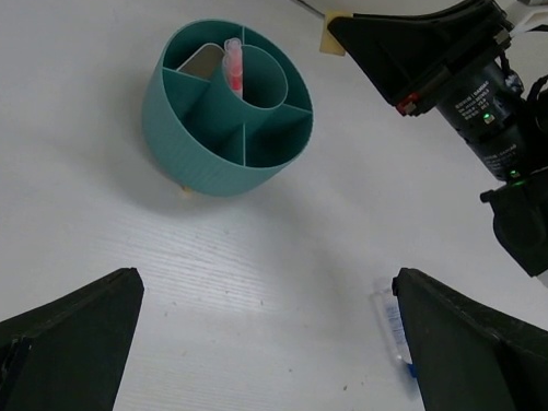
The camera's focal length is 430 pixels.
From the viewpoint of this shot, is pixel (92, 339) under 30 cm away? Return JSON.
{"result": true}

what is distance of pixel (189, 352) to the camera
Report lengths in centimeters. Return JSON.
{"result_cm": 38}

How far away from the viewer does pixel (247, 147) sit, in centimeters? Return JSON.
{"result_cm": 44}

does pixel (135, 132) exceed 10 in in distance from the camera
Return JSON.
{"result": true}

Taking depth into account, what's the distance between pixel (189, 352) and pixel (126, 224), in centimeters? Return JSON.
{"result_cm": 13}

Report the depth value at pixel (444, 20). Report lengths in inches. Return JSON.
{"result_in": 13}

